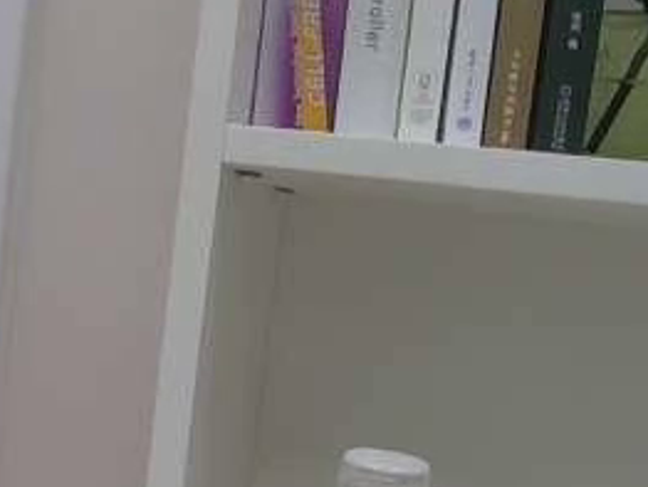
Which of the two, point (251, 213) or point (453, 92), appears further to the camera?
point (251, 213)

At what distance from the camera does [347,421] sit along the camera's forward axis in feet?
2.224

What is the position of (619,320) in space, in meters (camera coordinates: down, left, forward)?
(0.051, -0.186, 0.664)

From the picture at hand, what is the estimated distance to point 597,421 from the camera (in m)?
0.665

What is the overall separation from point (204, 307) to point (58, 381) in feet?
0.993

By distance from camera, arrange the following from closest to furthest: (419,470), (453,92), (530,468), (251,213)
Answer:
(419,470)
(453,92)
(251,213)
(530,468)

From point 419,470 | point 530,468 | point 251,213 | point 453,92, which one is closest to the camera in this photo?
point 419,470

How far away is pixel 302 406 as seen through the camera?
680 mm

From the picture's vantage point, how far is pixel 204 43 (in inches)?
17.59

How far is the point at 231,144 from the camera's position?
44.6cm

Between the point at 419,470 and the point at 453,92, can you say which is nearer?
the point at 419,470

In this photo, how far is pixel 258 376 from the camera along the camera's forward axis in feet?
2.134

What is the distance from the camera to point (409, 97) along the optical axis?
1.611 feet

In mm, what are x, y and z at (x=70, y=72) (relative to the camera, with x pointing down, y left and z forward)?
(-126, 187, 705)

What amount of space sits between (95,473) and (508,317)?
31.3 centimetres

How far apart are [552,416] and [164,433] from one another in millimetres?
314

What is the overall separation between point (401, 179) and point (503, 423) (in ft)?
0.943

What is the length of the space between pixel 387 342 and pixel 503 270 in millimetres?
89

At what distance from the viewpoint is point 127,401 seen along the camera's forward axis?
69.7 centimetres

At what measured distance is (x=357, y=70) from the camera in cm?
49.9

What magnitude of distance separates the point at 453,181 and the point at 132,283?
12.99 inches

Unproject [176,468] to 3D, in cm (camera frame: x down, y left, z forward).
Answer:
(10.5, 6.9, 44.5)

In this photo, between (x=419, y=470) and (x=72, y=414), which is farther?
(x=72, y=414)
